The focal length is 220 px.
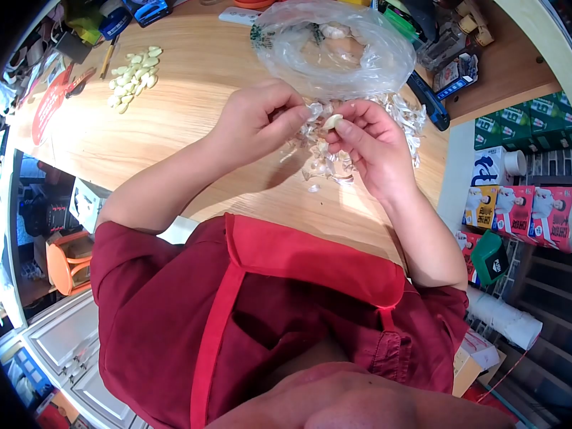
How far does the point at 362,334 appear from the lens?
14.8 centimetres

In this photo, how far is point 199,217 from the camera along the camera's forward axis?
0.298 metres

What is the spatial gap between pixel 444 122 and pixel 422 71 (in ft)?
0.367

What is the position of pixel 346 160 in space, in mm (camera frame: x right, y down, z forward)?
(83, -75, 292)

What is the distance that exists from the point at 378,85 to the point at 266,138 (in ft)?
0.555

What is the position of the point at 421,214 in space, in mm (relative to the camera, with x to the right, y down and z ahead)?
(157, 0, 221)

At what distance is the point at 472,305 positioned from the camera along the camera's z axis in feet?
2.672

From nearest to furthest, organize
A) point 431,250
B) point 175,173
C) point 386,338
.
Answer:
point 386,338 < point 175,173 < point 431,250

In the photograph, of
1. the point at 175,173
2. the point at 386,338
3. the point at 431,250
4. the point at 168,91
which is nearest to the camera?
the point at 386,338

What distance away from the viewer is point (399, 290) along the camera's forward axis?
0.218 metres

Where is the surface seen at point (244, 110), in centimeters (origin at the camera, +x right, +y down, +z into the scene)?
(-3.8, -9.3, 17.7)

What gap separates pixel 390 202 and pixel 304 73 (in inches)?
8.42

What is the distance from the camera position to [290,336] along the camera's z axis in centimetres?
12.7

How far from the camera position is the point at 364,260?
254 mm

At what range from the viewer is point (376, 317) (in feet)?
0.636

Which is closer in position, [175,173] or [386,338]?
[386,338]

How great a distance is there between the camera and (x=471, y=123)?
1008 millimetres

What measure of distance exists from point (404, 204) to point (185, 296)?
244 mm

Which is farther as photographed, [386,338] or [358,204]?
[358,204]

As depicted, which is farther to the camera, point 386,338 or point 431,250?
point 431,250

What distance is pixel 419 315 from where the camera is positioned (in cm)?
20.3

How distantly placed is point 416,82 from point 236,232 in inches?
14.26

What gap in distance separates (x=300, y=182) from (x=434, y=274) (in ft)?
0.761
